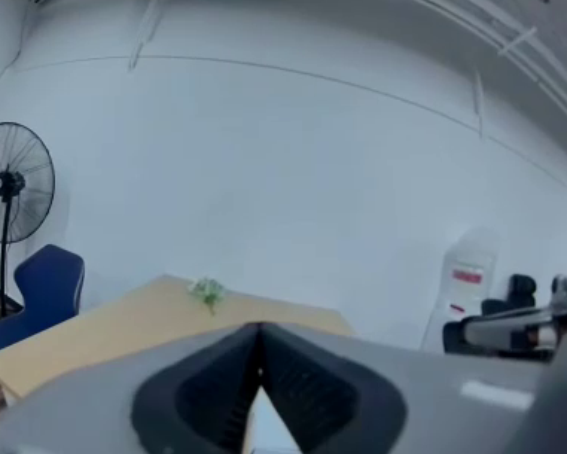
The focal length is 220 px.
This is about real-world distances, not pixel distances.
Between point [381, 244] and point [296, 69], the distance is 120 cm.
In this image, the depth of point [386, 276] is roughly 131 cm.
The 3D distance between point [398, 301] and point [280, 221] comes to 88 cm.
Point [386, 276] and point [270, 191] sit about 85 cm from each other.
